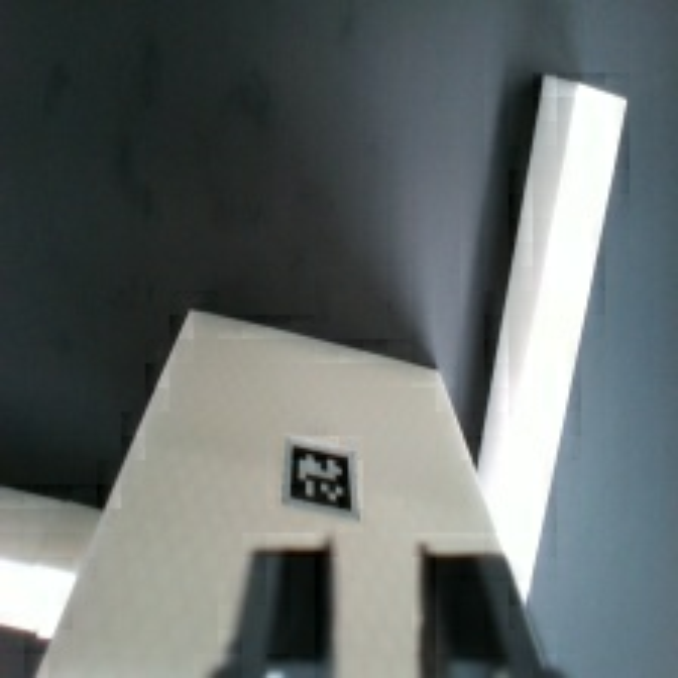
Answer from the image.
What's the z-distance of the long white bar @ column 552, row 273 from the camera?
approx. 20.0 centimeters

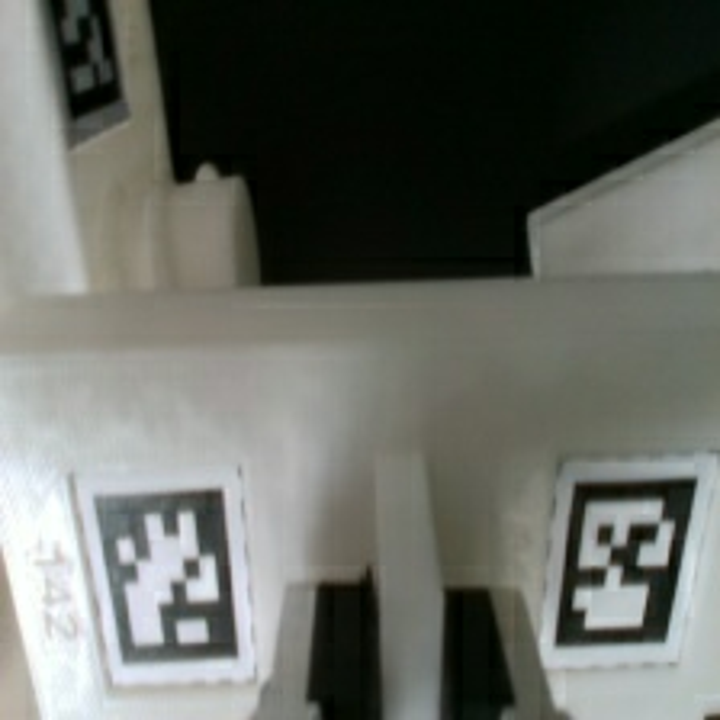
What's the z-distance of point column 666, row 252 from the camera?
approx. 12.6 centimeters

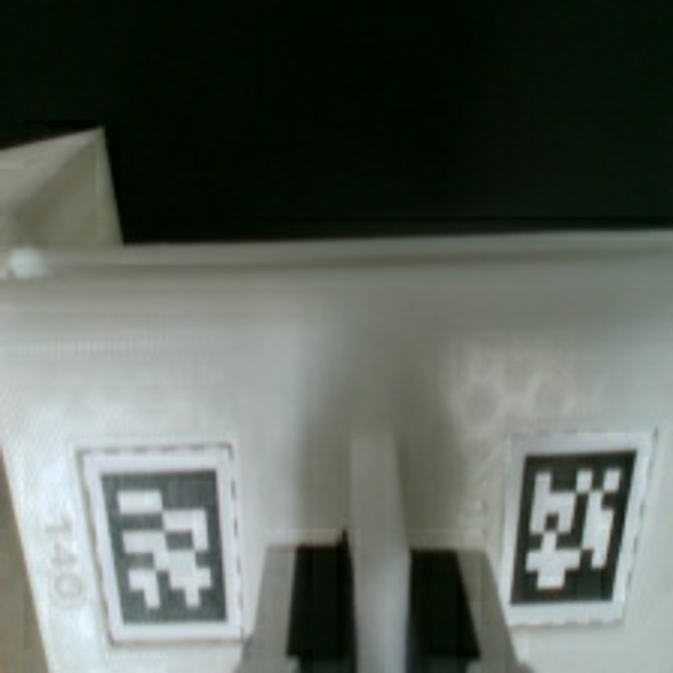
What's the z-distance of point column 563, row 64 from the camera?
approx. 13.8 centimeters

